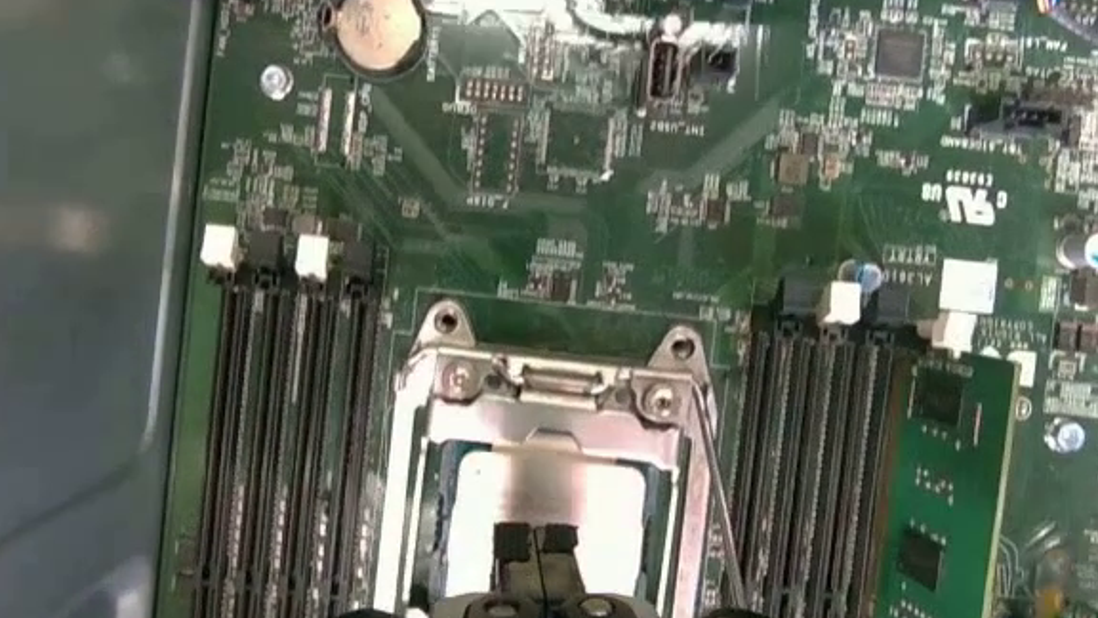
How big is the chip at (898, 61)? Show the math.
Actual size ≈ 1.1 cm
Endpoints: (897, 79), (902, 31)
Size in pixels = √((902 − 897)² + (79 − 31)²) = 48 px
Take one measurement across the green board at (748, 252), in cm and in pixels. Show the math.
Actual size ≈ 20.8 cm
Endpoints: (202, 169), (1067, 301)
Size in pixels = √((1067 − 202)² + (301 − 169)²) = 875 px
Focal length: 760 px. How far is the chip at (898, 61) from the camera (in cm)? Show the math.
Distance = focal length × actual size ÷ size in pixels = 760 × 1.1 ÷ 48 = 17.4 cm
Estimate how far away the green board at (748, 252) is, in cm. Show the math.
Distance = focal length × actual size ÷ size in pixels = 760 × 20.8 ÷ 875 = 18.1 cm
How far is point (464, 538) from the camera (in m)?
0.17
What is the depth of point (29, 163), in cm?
12.0
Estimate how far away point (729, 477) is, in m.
0.18
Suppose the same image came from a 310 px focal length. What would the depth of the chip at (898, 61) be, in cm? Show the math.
Distance = focal length × actual size ÷ size in pixels = 310 × 1.1 ÷ 48 = 7.1 cm
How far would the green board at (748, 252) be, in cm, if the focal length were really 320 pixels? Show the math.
Distance = focal length × actual size ÷ size in pixels = 320 × 20.8 ÷ 875 = 7.6 cm
